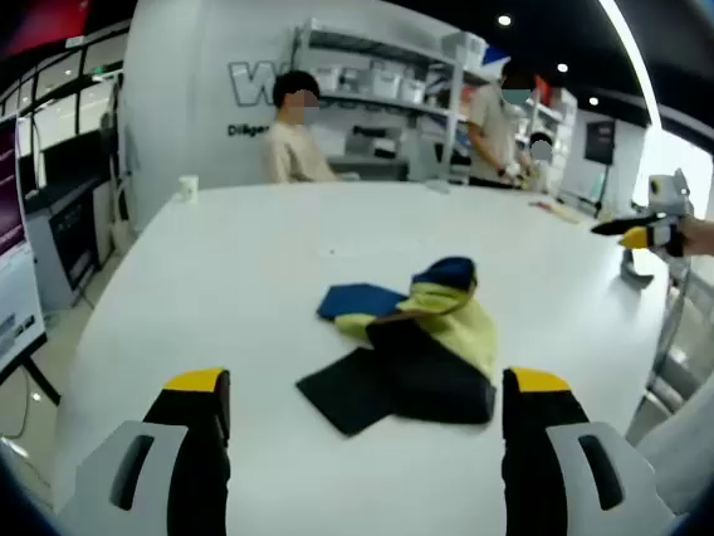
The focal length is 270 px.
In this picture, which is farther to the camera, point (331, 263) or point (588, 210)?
point (588, 210)

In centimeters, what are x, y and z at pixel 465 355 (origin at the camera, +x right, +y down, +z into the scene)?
(13.5, 11.1, 30.4)

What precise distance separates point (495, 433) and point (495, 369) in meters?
0.101

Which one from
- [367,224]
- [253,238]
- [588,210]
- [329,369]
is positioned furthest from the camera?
[588,210]

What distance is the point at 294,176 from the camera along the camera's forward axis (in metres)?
1.471

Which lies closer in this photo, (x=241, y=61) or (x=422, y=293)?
(x=422, y=293)

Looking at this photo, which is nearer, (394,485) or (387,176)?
(394,485)

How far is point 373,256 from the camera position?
1.815 feet

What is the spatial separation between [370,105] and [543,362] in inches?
113.42

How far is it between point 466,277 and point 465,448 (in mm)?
221

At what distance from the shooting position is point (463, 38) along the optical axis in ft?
6.007

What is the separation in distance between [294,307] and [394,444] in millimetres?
245

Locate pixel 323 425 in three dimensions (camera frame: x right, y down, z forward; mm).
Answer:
(-35, 163, 240)

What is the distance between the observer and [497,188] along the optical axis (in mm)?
1458

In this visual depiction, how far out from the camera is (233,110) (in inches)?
79.51

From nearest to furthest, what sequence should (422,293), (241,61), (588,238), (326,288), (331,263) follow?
(422,293)
(326,288)
(331,263)
(588,238)
(241,61)

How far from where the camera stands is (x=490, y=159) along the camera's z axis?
55.87 inches

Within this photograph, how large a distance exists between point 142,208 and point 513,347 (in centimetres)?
273.6

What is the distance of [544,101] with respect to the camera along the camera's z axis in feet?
8.806

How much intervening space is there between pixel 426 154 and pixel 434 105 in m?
0.618

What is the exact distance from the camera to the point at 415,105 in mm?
2036

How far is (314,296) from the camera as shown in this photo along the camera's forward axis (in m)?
0.424

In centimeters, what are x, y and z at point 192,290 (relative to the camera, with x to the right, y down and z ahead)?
(-28.3, 4.1, 39.8)
